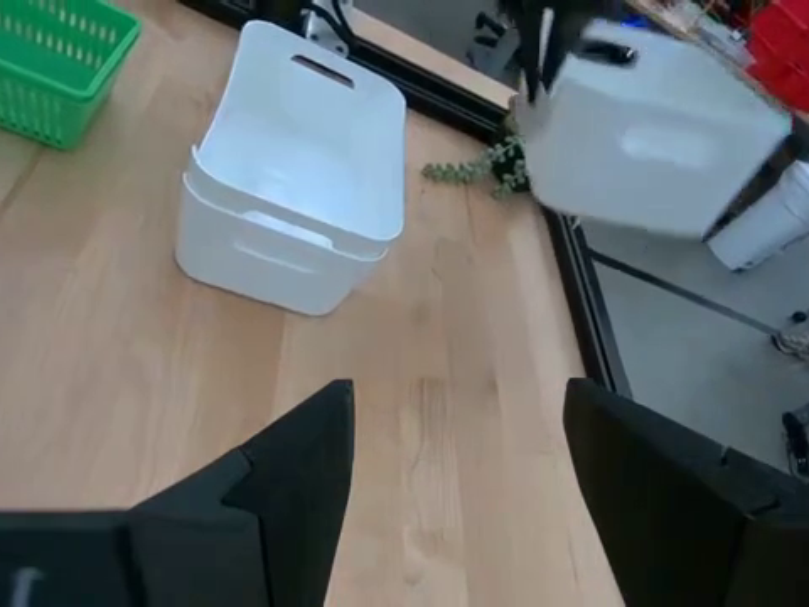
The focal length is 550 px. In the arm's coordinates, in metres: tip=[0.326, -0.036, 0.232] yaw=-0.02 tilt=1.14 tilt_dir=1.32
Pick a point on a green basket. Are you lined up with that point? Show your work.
Green basket: at (12, 86)
Where the gripper would land, going straight down: below the image
Gap right in the image ≈ -0.199 m
Gap up in the image ≈ 0.266 m
Image right, in the arm's axes = (cos(yaw), sin(yaw)) = (cos(-0.02), sin(-0.02)) = (1.000, -0.020)
Image up, in the arm's axes = (-sin(yaw), cos(yaw)) = (0.020, 1.000)
Move = gap right × image right + gap up × image up = -0.199 × (1.000, -0.020) + 0.266 × (0.020, 1.000) = (-0.194, 0.270) m
Goal = tip + move = (0.326, -0.036) + (-0.194, 0.270) = (0.132, 0.234) m
Length of the move = √((-0.194)² + 0.270²) = 0.332 m
Lined up (within 0.02 m)? 0.332 ≥ 0.02, so no
